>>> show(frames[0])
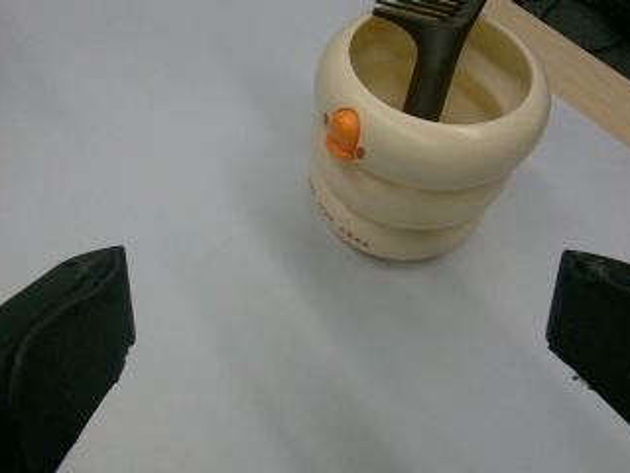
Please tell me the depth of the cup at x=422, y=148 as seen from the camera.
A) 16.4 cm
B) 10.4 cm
A
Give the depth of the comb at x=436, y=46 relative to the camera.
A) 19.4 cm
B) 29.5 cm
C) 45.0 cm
A
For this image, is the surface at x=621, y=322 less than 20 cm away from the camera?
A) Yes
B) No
A
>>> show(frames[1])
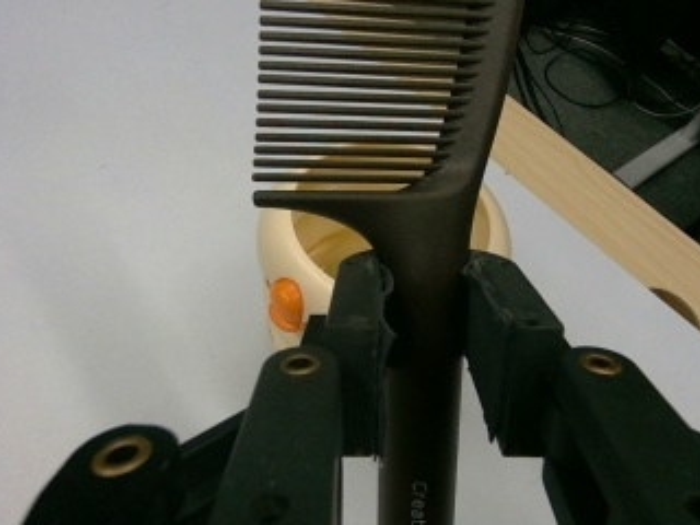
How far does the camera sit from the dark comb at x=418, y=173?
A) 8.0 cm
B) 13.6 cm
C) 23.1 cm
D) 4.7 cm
A
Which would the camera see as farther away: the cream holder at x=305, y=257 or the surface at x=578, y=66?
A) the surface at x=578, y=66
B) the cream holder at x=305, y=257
A
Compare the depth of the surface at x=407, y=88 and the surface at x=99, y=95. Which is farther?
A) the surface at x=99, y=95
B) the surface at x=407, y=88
A
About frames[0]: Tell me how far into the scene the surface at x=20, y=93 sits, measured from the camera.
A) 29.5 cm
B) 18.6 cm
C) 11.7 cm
A
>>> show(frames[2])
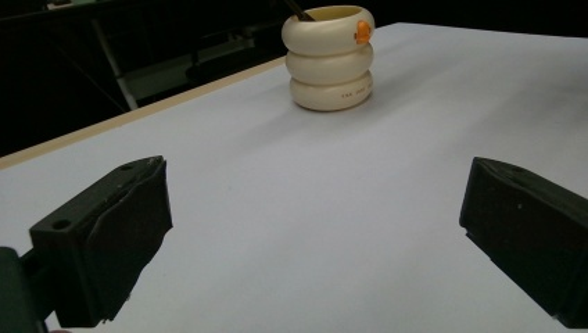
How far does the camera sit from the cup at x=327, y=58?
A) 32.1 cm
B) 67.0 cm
A
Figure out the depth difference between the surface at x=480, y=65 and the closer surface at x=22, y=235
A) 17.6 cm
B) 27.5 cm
A
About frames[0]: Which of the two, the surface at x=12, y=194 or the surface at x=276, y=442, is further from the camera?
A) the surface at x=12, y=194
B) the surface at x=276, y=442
A
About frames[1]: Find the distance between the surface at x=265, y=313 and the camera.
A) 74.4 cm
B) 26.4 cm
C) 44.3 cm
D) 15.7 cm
B
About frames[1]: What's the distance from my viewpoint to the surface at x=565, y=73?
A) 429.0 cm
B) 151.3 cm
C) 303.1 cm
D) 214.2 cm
B
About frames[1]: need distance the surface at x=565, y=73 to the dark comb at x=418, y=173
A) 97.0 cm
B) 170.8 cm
B
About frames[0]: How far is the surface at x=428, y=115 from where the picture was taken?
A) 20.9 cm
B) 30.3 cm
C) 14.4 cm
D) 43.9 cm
A
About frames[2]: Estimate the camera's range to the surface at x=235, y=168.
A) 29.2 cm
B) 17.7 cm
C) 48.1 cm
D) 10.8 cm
A
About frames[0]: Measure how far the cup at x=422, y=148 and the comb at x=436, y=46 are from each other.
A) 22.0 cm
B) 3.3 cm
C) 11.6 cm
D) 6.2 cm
D
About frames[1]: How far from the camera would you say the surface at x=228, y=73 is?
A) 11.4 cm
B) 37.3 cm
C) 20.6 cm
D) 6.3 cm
B
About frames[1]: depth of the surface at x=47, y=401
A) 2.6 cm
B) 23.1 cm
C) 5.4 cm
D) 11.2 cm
B
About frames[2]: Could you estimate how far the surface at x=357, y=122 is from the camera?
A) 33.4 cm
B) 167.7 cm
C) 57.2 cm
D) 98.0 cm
A
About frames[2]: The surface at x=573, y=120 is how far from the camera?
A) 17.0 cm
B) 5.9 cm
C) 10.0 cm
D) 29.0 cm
D
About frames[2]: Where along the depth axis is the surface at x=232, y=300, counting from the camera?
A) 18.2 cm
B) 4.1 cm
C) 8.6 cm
A
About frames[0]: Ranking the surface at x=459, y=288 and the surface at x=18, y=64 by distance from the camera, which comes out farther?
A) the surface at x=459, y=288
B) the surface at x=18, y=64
B
